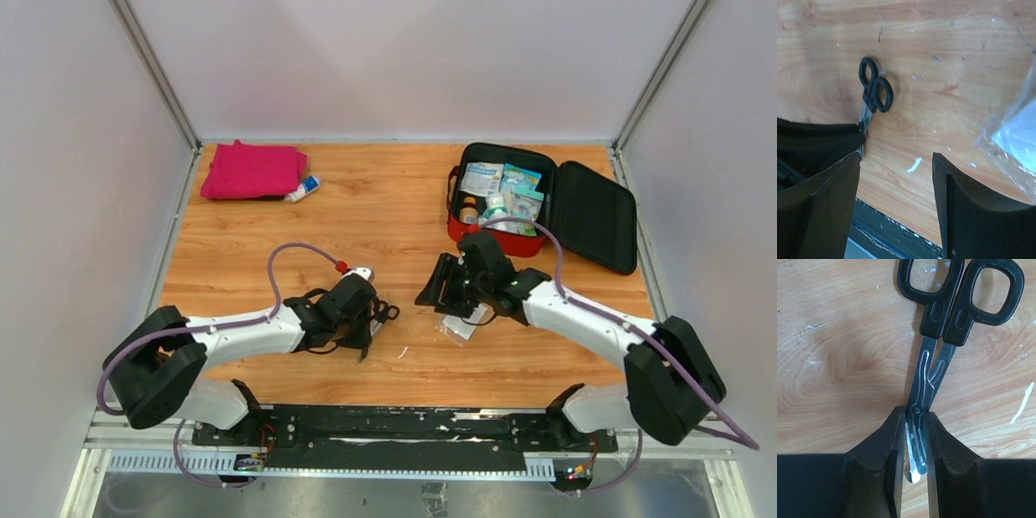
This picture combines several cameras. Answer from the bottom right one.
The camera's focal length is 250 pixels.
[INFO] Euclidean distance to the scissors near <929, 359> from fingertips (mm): 36
